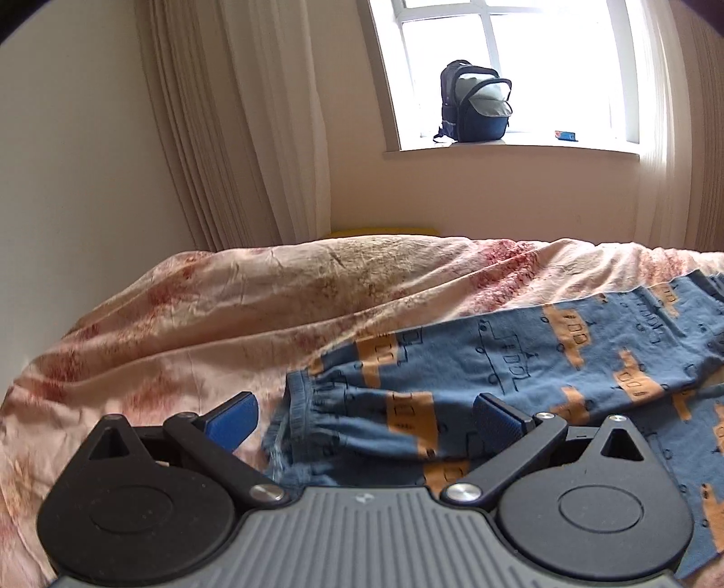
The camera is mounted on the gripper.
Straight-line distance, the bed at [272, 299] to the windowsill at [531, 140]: 5.1 feet.
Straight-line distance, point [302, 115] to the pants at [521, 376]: 4.9 feet.
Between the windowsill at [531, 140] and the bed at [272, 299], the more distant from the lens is the windowsill.
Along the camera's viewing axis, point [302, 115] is 4.4 feet out.
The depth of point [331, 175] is 5.2 feet.
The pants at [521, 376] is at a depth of 1.0 feet.
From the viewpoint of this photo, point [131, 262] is 5.0 feet away.
